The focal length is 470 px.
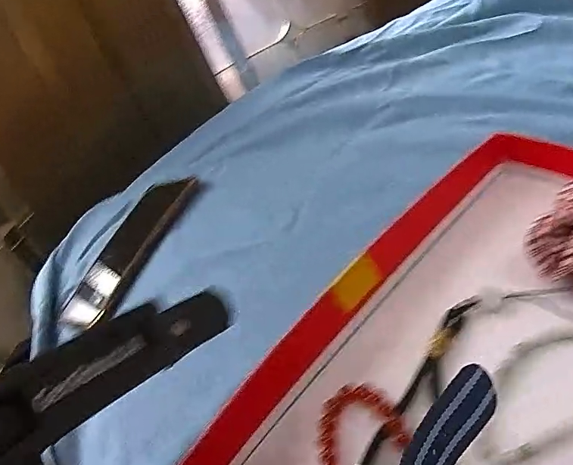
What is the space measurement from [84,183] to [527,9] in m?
0.768

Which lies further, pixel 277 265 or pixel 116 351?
pixel 277 265

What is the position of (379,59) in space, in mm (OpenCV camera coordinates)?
(94, -204, 508)

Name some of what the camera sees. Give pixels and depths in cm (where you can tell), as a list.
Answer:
- red bead bracelet [346,420]
- pale bead bracelet [554,398]
- blue striped band [448,435]
- red-rimmed tray [289,337]: 20.2 cm

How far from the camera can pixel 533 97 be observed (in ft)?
1.116

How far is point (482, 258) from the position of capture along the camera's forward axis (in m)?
0.216

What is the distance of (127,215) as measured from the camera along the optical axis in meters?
0.437

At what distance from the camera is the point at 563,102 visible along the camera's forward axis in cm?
32.0

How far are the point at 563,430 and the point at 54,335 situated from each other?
0.406 metres

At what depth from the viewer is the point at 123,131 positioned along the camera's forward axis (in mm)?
837

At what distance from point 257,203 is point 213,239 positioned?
0.043 m

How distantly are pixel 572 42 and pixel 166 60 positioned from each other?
0.671 metres

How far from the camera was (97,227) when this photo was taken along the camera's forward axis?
47.7 cm

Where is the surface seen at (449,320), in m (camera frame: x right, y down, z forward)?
(0.072, 0.038, 0.194)

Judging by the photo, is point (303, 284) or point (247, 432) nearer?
point (247, 432)

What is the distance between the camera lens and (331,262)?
266mm

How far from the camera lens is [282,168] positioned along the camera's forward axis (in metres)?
0.380

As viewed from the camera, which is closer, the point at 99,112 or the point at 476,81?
the point at 476,81
